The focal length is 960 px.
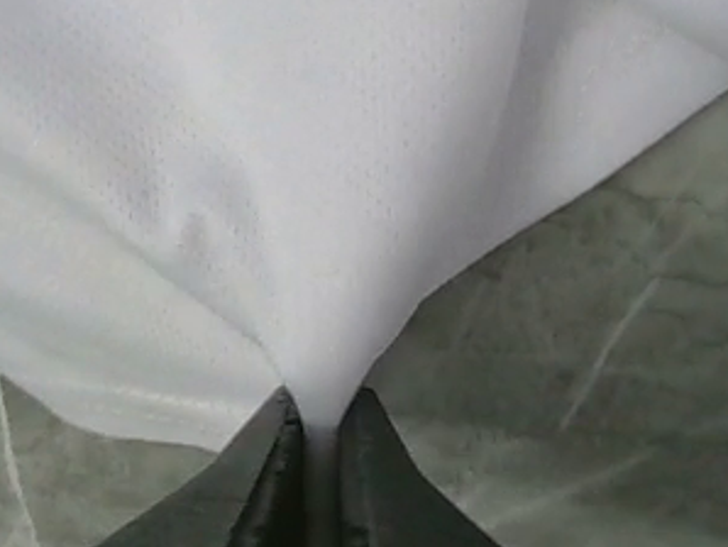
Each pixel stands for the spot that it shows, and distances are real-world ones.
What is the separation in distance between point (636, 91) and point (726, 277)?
33 mm

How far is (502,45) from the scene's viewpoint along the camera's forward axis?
12.7cm

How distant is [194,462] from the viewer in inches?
7.32

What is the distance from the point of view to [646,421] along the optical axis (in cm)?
15.8

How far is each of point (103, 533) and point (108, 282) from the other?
0.073m

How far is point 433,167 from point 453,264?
2.6 cm

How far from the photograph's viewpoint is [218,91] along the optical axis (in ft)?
0.446

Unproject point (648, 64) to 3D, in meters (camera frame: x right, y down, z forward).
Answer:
(0.039, -0.029, 0.134)

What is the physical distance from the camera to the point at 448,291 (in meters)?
0.159

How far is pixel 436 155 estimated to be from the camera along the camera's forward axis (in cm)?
12.9

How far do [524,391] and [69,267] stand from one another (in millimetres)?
77

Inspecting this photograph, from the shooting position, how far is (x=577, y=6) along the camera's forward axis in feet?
0.439

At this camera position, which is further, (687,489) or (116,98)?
(687,489)

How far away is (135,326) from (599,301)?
0.243ft

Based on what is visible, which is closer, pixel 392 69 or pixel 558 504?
pixel 392 69

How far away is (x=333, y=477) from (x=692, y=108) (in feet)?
0.238

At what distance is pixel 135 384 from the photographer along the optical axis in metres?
0.167

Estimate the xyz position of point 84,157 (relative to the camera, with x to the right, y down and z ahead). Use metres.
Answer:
(-0.041, -0.017, 0.140)

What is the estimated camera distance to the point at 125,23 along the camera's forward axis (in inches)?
5.39

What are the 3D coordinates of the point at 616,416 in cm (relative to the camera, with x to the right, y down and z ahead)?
(4.2, 2.4, 15.9)
